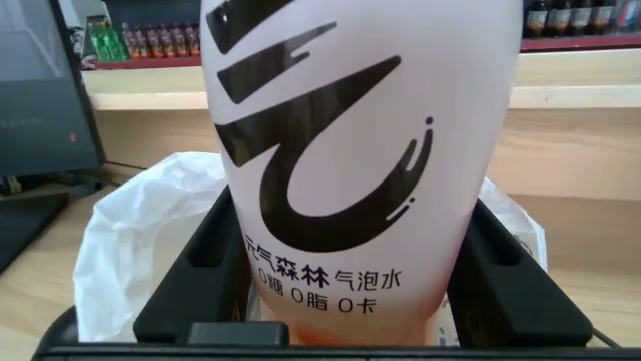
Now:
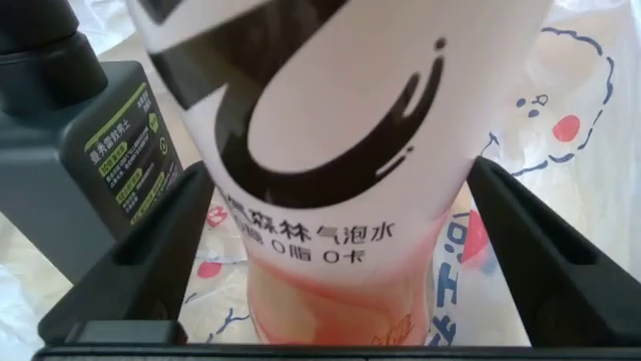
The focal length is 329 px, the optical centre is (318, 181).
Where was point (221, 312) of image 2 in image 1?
out of view
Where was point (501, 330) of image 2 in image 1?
out of view
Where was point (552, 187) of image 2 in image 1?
hidden
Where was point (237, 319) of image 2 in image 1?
out of view
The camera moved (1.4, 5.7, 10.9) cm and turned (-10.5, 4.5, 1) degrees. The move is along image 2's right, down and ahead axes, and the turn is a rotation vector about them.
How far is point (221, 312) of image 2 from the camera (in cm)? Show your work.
In image 1: out of view, so can't triangulate
Depth ≈ 17.1 cm
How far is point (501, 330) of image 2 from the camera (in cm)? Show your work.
In image 1: out of view, so can't triangulate
Depth ≈ 12.3 cm
